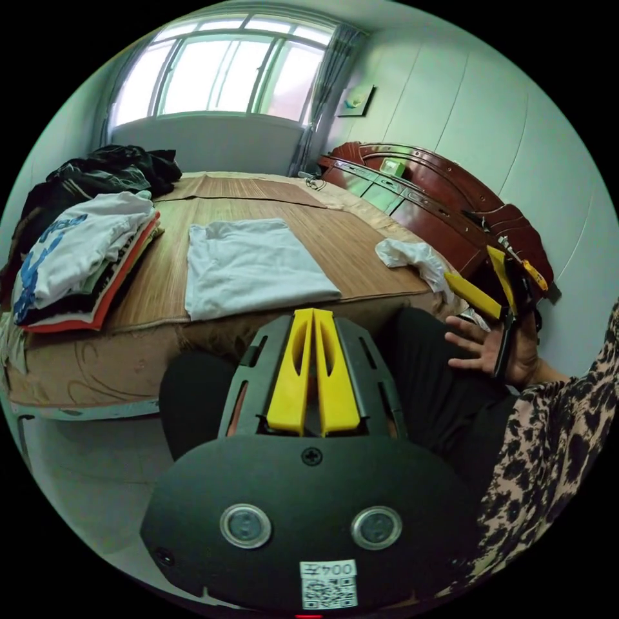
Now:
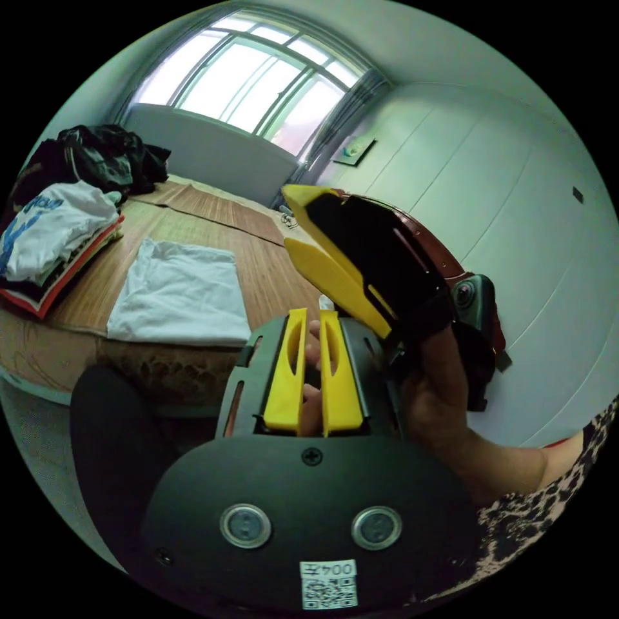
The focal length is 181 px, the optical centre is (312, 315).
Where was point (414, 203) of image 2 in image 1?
[438, 141]
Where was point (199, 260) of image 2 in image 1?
[254, 232]
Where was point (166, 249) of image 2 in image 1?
[219, 229]
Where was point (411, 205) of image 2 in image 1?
[435, 143]
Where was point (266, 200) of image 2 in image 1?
[282, 170]
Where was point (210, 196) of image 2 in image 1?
[230, 179]
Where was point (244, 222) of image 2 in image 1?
[274, 193]
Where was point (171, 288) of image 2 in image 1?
[241, 260]
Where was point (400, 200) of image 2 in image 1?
[422, 140]
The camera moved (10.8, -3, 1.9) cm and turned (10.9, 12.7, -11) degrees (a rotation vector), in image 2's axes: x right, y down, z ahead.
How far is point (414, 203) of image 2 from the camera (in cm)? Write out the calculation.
Same point in image 1: (438, 141)
Lens distortion: too large to triangulate
Depth ≈ 117.4 cm
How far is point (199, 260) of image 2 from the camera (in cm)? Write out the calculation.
Same point in image 1: (254, 232)
Lens distortion: too large to triangulate
Depth ≈ 49.5 cm
